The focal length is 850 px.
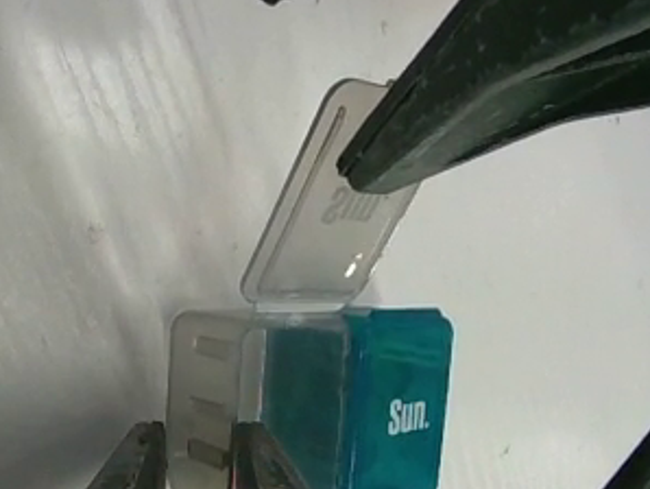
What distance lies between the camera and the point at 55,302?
0.13m

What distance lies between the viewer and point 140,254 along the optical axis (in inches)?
5.76

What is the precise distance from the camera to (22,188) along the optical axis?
0.13 metres

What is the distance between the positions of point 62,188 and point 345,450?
6.6cm

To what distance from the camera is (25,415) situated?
0.427 feet

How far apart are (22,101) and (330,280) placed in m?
0.06

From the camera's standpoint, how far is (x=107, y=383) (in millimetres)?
142

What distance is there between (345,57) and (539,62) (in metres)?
0.10

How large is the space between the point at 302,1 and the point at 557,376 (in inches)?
5.35

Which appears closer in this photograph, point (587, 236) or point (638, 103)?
point (638, 103)

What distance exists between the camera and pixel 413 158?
0.11m

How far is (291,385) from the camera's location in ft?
0.47

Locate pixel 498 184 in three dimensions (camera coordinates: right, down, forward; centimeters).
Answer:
(4.3, -1.5, 22.6)

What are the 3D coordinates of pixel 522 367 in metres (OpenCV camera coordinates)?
(0.053, 0.034, 0.238)

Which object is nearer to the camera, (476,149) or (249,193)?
(476,149)

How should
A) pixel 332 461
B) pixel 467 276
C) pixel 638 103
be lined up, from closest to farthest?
pixel 638 103 → pixel 332 461 → pixel 467 276

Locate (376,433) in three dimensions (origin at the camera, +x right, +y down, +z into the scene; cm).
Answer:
(0.9, 3.4, 15.4)

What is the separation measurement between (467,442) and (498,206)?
61 millimetres

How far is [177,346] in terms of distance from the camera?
14.3 cm

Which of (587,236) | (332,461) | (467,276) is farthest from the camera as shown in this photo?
(587,236)

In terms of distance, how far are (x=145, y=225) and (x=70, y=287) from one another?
1.8cm

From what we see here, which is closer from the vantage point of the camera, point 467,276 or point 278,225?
point 278,225

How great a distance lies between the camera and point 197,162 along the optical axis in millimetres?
155
